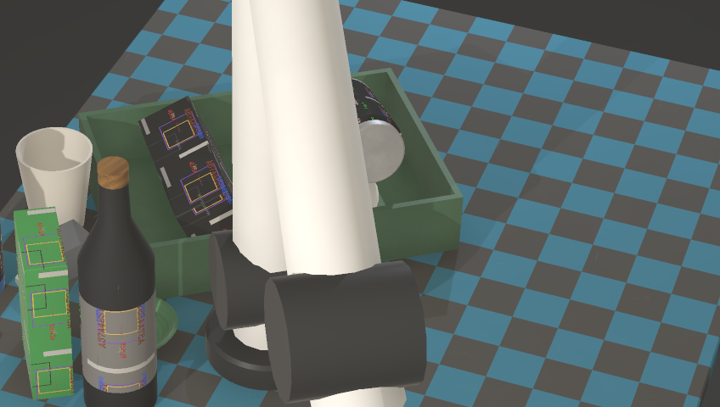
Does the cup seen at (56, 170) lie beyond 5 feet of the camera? Yes
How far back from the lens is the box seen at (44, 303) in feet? 7.2 feet
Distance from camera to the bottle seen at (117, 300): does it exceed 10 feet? No
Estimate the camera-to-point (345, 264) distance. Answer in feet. 5.8 feet
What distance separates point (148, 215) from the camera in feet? 8.3 feet
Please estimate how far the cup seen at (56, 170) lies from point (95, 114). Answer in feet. 0.3 feet
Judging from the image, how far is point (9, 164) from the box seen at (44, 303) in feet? 4.9 feet
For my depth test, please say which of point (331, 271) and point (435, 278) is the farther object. Point (435, 278)
